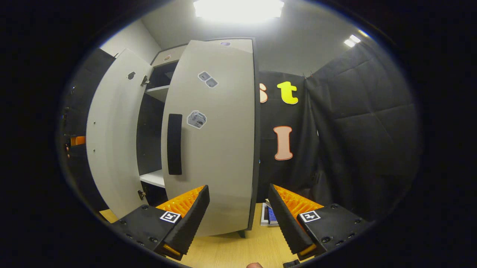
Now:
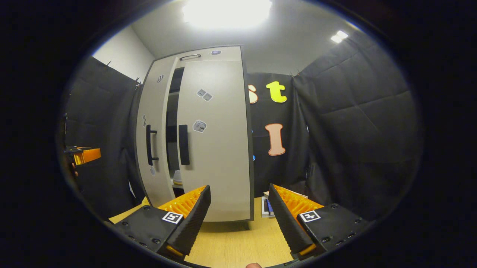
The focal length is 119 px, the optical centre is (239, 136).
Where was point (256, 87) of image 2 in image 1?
[266, 86]
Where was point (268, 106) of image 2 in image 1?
[278, 107]
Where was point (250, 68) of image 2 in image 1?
[262, 66]
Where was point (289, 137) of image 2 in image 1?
[298, 141]
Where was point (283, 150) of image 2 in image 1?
[290, 155]
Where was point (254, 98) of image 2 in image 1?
[264, 98]
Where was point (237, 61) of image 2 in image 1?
[248, 54]
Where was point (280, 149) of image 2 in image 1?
[287, 154]
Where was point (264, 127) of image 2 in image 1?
[273, 129]
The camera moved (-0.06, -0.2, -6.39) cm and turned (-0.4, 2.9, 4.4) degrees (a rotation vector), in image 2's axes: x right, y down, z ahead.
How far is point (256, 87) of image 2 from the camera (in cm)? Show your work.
In image 1: (266, 86)
Lens distortion: too large to triangulate
Depth ≈ 107.4 cm
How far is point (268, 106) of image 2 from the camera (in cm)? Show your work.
In image 1: (278, 107)
Lens distortion: too large to triangulate
Depth ≈ 104.9 cm
